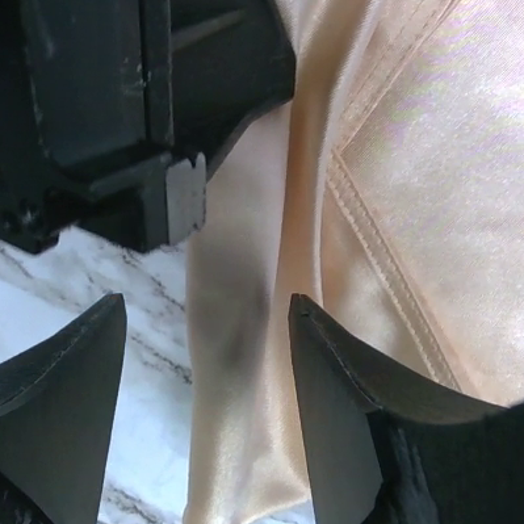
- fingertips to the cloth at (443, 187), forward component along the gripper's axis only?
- 1.3 in in the pointing direction.
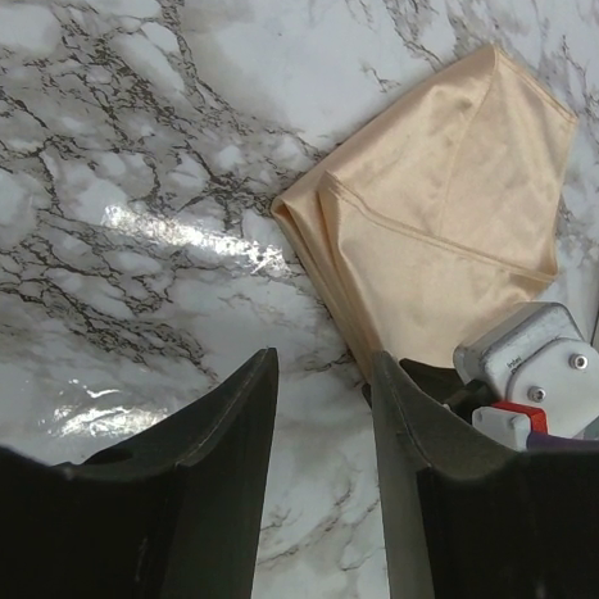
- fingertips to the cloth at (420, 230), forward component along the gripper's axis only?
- 7.4 in in the pointing direction.
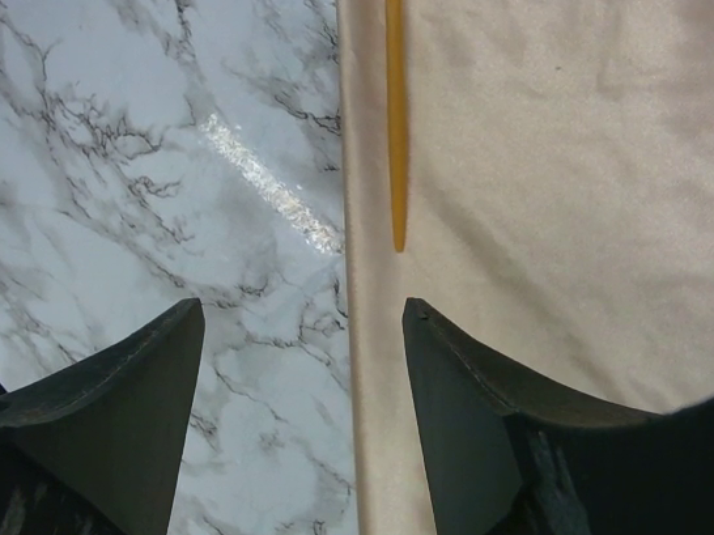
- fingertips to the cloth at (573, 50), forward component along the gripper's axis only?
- 5.1 in in the pointing direction.
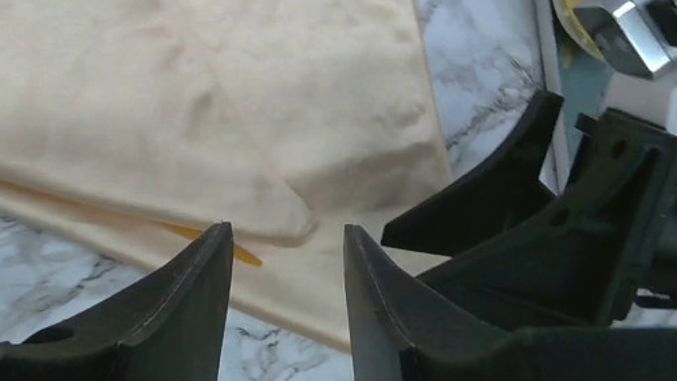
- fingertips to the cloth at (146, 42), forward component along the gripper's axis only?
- 5.2 in in the pointing direction.
